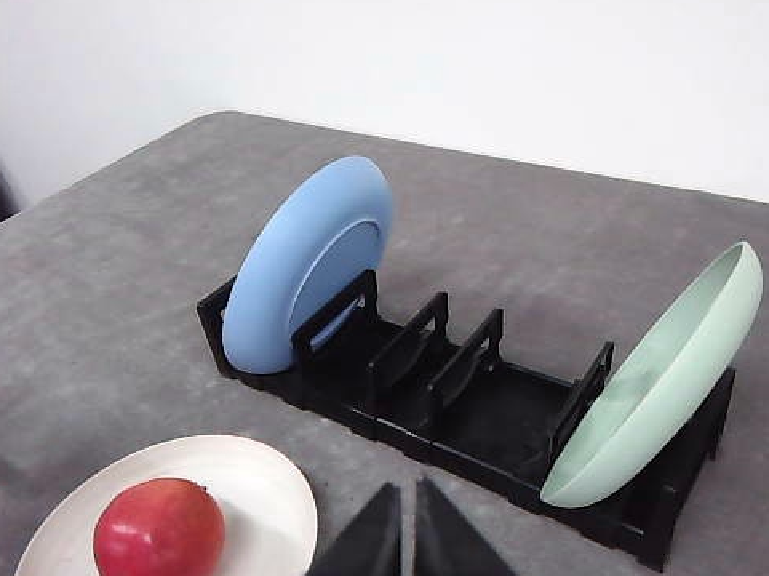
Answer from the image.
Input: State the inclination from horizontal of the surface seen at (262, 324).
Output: around 79°
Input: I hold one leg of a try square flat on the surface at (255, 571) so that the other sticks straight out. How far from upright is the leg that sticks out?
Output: around 5°
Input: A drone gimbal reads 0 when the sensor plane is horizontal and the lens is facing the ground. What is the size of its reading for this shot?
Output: around 55°
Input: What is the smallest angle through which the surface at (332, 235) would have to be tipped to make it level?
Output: around 79°
